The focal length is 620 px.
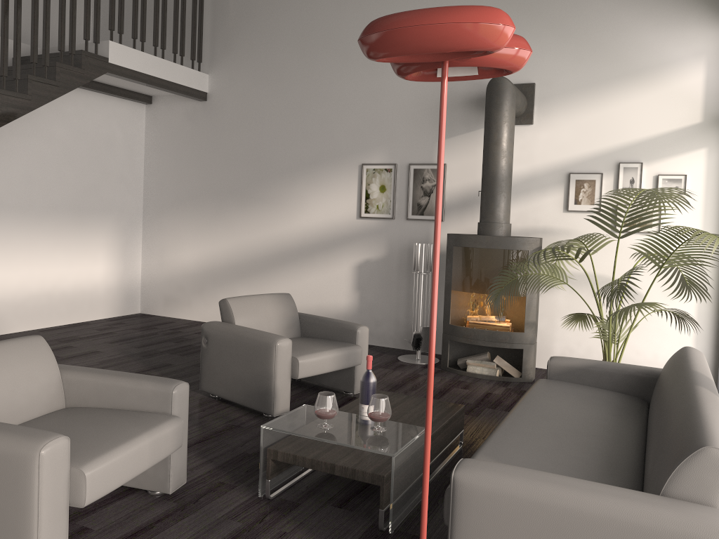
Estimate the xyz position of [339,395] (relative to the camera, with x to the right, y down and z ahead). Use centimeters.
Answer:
(-15, 113, 469)

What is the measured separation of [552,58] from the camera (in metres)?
5.76

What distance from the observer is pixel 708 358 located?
5261 mm

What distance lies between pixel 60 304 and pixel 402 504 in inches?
219

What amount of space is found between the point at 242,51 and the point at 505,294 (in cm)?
439

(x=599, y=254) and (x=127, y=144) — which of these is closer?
(x=599, y=254)

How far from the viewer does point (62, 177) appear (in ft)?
22.7

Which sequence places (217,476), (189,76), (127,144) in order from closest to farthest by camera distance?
(217,476)
(189,76)
(127,144)

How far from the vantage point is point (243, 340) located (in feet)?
13.8

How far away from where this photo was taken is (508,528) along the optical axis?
1.94m

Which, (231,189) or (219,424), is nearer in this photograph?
(219,424)

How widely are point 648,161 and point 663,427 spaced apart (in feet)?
12.0

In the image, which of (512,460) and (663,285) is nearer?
(512,460)

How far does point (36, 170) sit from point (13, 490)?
17.4ft

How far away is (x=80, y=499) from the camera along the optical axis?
2218 millimetres

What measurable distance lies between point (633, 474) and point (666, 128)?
384 centimetres

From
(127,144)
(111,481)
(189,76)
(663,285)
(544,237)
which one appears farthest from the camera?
(127,144)

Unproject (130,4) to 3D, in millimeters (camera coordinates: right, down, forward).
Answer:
(-2949, -3110, 8030)

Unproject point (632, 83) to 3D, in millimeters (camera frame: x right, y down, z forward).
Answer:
(2400, -1422, 5475)

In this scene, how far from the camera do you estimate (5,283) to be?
638 cm

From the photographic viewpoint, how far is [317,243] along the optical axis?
689 cm

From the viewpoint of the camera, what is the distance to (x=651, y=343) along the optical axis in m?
5.45

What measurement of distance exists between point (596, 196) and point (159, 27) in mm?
5641
